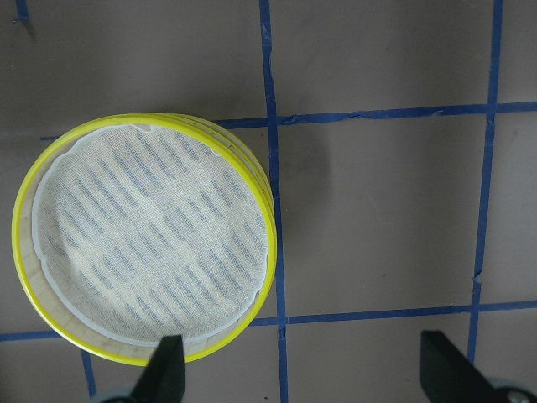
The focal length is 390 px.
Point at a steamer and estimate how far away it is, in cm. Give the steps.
Position in the image: (143, 243)
Endpoints: (13, 249), (275, 228)
Apparent size = sqrt((275 - 13)^2 + (249 - 228)^2) = 263 px
Real size ≈ 23.0 cm
Depth = focal length * real size / apparent size = 390 * 23.0 / 263 = 34.1 cm
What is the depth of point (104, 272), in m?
0.370
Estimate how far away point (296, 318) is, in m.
0.476
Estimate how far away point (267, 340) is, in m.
0.482
